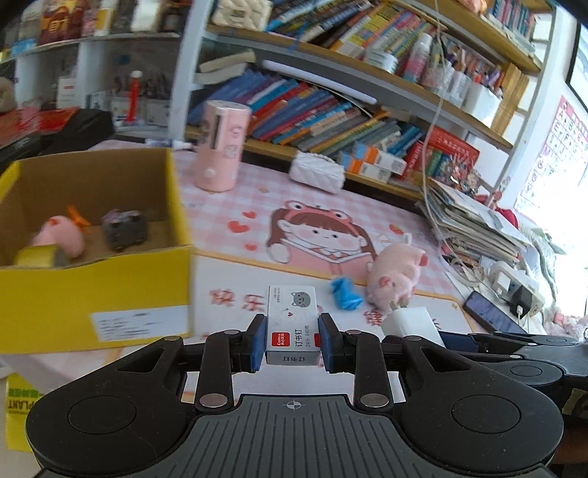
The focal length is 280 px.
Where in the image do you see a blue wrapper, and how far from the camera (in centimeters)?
(346, 296), 33.7 centimeters

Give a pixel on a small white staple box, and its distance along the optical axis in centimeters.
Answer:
[292,324], 13.4 centimeters

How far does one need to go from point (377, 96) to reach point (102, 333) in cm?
82.2

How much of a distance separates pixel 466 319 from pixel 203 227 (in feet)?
1.509

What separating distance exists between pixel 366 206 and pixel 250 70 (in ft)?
1.506

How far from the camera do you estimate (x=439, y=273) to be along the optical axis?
49.5 cm

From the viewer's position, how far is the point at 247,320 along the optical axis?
0.290 m

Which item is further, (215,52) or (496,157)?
(496,157)

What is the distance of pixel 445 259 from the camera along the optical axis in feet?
1.783

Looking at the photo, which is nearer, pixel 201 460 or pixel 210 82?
pixel 201 460

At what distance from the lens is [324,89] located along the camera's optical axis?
611mm

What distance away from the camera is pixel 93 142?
52.5 centimetres

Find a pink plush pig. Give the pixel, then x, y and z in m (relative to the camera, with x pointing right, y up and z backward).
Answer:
(395, 274), at (0.132, -0.027, -0.346)

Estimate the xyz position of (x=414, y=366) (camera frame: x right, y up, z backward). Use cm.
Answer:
(3.7, -3.5, -7.5)

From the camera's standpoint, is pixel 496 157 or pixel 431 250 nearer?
pixel 431 250

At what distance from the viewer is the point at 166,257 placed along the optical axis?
176 mm

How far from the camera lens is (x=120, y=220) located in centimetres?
28.8

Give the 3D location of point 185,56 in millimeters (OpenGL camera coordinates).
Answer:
(-253, 454, -472)

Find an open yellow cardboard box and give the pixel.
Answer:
(96,291)

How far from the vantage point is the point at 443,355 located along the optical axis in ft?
0.257

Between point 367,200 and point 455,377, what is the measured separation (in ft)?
2.130

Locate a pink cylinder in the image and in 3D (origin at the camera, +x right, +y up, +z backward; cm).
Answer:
(221, 147), at (-12.8, 18.1, -43.3)

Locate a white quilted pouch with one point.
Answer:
[316,173]
